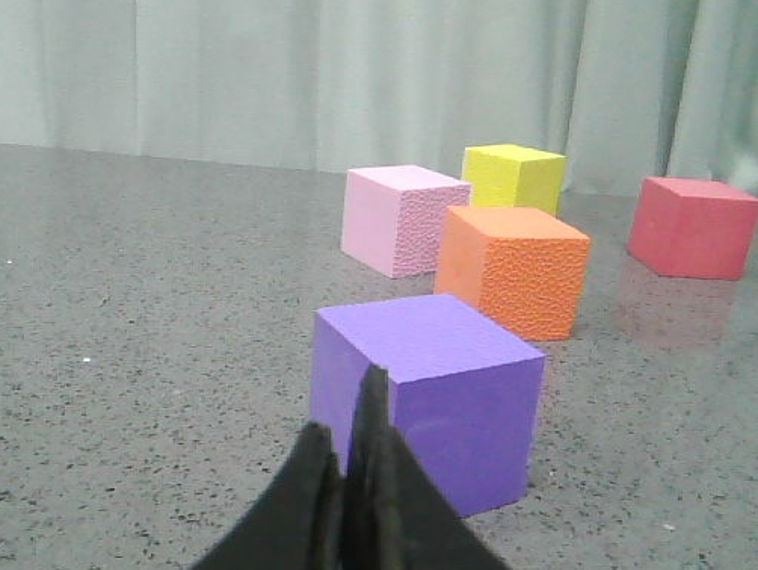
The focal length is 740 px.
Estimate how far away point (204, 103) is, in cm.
75.4
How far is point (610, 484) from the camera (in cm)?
28.7
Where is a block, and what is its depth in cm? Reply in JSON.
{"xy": [465, 380], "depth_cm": 23.6}
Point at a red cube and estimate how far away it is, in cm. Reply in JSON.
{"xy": [693, 229], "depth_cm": 52.5}
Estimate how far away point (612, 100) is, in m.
0.75
